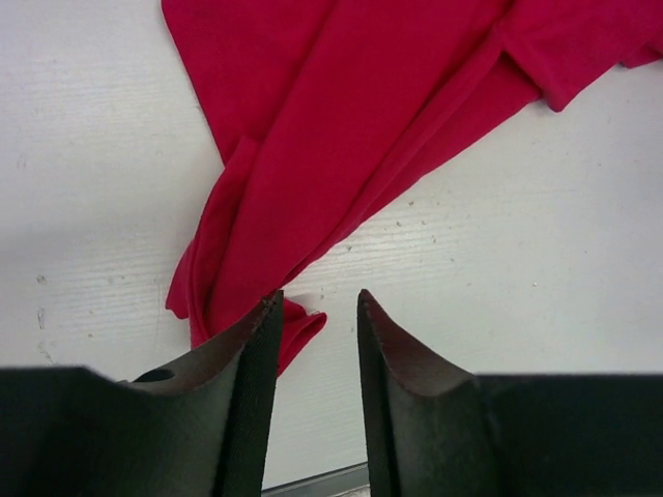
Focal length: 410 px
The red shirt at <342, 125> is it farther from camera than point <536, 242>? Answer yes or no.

no

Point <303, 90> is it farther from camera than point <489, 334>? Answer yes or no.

no

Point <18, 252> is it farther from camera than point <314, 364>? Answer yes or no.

no

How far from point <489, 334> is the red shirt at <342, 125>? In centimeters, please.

about 19.0 cm

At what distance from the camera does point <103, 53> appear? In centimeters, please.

about 20.2 cm

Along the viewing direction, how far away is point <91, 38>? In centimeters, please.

about 19.9 cm

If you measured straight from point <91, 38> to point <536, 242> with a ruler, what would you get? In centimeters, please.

about 30.4 cm

